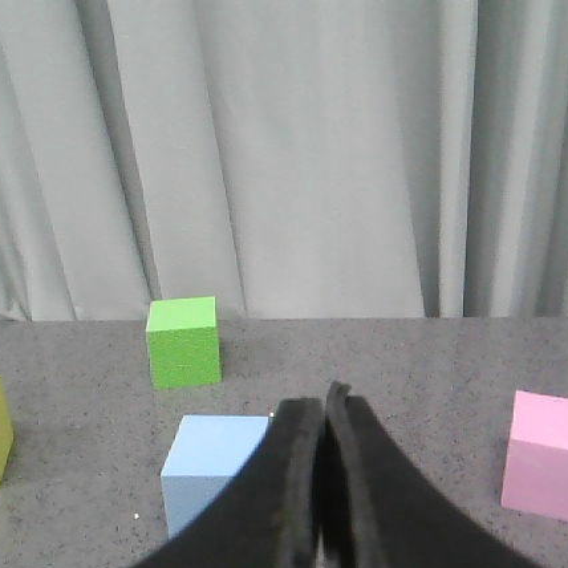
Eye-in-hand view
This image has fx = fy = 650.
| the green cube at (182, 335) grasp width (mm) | 61 |
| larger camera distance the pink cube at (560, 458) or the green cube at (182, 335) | green cube |
